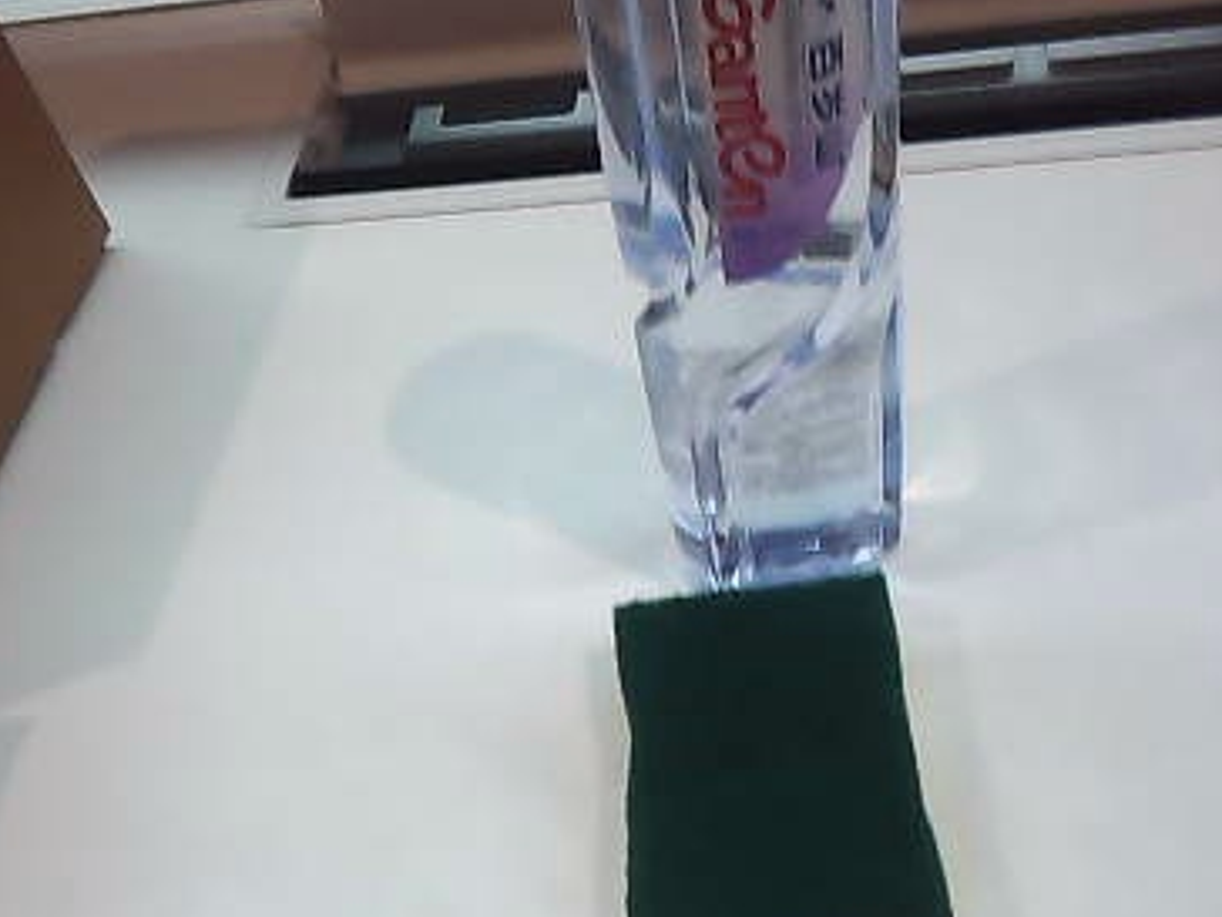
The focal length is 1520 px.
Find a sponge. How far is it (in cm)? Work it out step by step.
Location: (790, 888)
Opposite edges: (628, 820), (917, 783)
Size in pixels = sqrt((917 - 628)^2 + (820 - 783)^2) = 291 px
Physical size: about 6.5 cm
Distance = focal length * physical size / size in pixels = 1520 * 6.5 / 291 = 34.0 cm
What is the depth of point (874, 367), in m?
0.35
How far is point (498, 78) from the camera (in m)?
0.60
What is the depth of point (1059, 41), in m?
0.54
